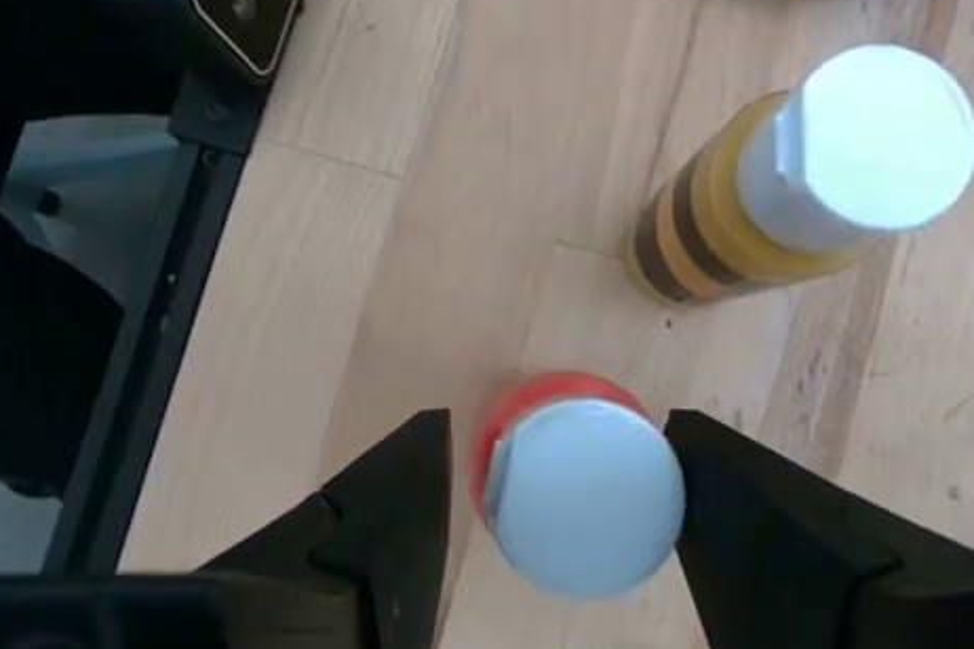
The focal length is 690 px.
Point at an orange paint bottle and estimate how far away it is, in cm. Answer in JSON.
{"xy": [580, 487], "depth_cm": 8.8}
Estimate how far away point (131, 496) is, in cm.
17.5
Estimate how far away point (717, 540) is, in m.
0.084
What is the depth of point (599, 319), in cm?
17.9
